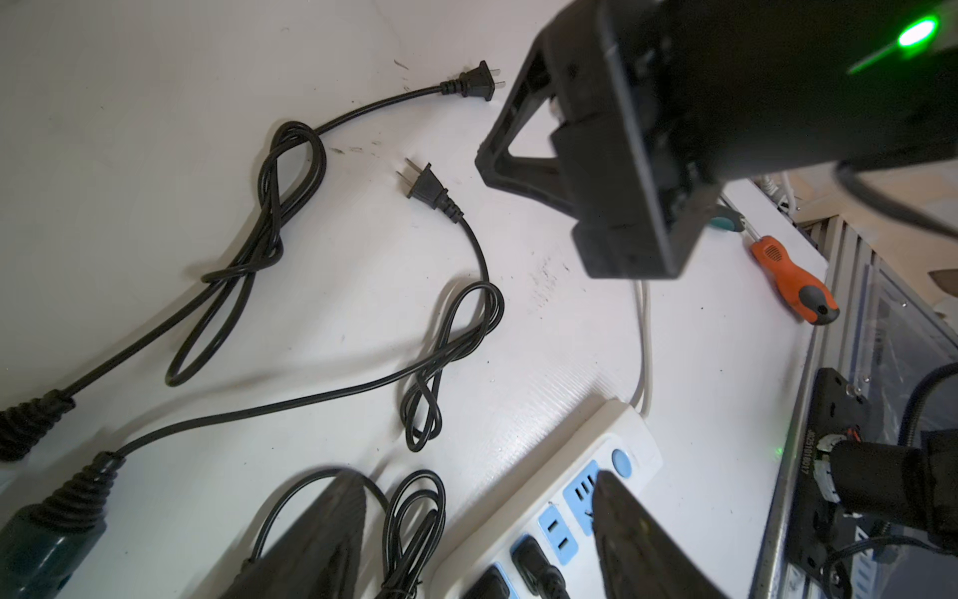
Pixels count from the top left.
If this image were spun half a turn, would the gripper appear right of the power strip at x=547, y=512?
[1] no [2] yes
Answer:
[2]
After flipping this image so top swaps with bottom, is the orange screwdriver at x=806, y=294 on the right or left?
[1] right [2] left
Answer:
[1]
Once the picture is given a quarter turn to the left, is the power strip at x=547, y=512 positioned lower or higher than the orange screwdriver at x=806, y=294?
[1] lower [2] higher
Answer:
[1]
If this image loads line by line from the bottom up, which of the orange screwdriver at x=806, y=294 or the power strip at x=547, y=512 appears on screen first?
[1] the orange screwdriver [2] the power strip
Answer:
[2]
